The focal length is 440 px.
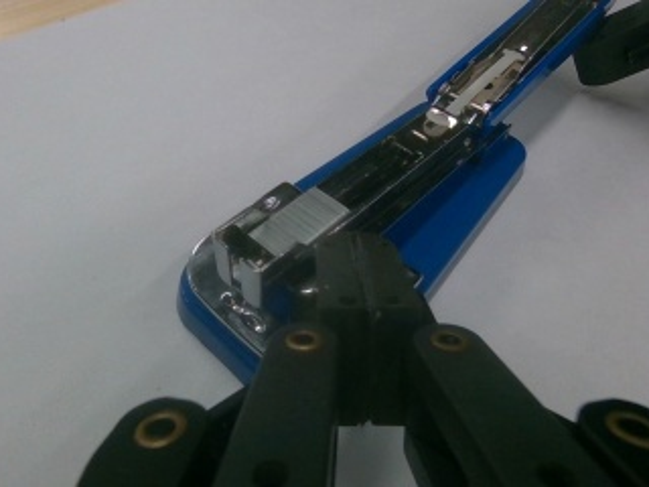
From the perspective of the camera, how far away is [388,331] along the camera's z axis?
7.5 cm

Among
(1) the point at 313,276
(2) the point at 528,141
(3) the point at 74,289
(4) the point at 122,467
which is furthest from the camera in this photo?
(2) the point at 528,141

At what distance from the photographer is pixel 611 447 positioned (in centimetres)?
5.4

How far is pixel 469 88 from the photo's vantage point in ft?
0.50

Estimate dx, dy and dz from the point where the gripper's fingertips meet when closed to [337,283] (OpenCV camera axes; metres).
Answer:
(-0.003, 0.000, -0.033)

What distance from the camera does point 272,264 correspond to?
3.67 inches

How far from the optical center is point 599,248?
0.503ft

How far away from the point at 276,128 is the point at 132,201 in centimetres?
6.5

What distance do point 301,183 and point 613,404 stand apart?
104mm

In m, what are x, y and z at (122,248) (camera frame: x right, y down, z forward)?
(-0.065, 0.002, 0.138)

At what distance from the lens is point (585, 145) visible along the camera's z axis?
0.621 ft

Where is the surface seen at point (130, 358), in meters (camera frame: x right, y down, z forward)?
(-0.052, 0.031, 0.116)

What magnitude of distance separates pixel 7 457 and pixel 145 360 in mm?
36

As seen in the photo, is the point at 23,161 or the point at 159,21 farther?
the point at 159,21

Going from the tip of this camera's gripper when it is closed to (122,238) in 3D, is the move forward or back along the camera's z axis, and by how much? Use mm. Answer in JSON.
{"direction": "forward", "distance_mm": 27}

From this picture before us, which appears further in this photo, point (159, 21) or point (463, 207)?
point (159, 21)

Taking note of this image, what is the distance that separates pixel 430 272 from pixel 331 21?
176 millimetres

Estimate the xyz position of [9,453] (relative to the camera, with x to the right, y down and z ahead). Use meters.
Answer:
(-0.073, 0.049, 0.099)

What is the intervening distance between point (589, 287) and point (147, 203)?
149mm

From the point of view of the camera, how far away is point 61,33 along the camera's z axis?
217 millimetres

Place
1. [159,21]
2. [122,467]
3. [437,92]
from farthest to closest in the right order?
[159,21] → [437,92] → [122,467]

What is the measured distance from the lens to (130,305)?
0.13 meters

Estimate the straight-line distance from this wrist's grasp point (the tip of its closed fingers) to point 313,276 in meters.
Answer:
0.03

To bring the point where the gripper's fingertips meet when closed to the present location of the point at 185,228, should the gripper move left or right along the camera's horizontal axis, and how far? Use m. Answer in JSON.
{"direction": "left", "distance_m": 0.052}

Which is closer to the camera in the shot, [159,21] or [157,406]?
[157,406]

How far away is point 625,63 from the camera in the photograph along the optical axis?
0.640ft

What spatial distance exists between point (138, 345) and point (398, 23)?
0.721ft
